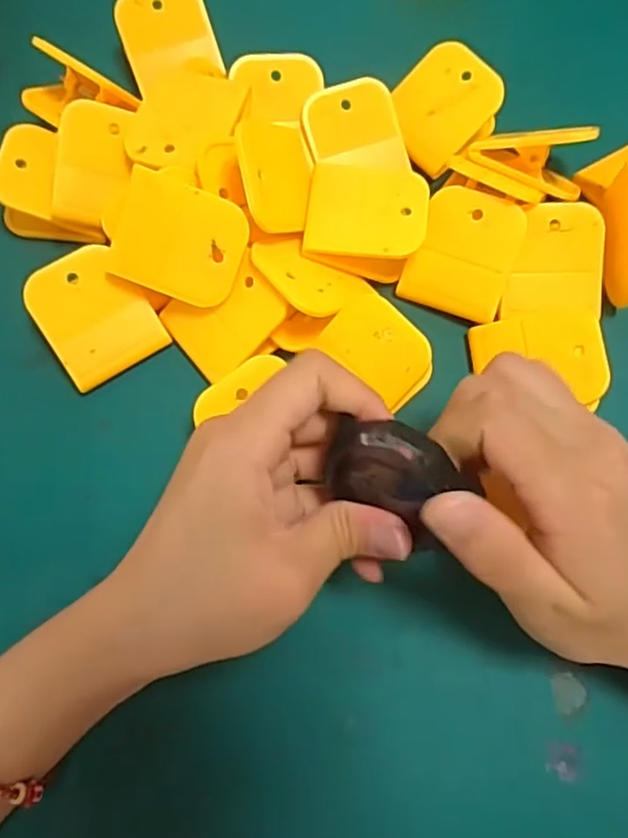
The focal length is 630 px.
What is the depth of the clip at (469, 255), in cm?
29.5
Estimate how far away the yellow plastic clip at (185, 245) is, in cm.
27.7
